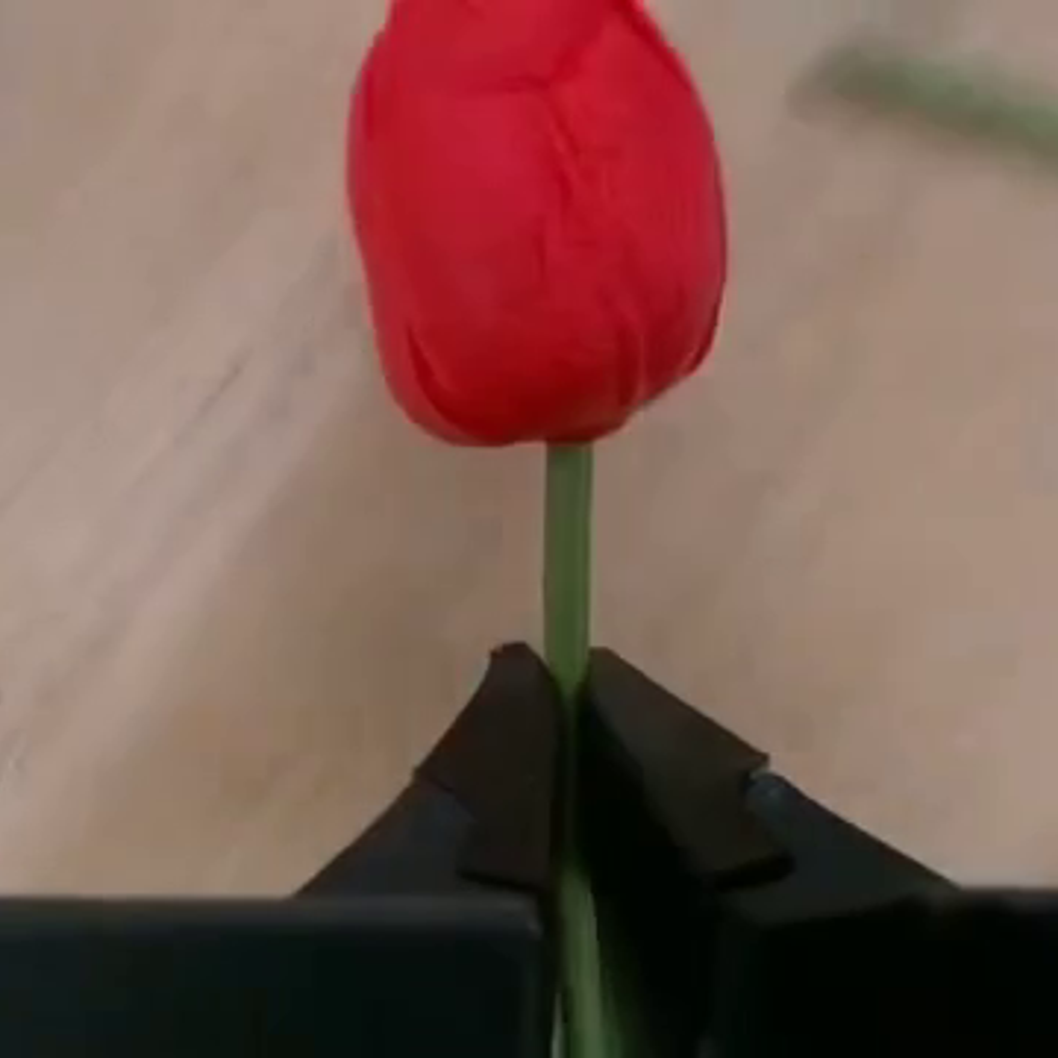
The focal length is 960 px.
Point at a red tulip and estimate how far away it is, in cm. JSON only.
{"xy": [536, 186], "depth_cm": 8.3}
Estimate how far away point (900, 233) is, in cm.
12.7
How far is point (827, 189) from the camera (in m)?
0.13
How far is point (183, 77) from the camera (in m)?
0.12
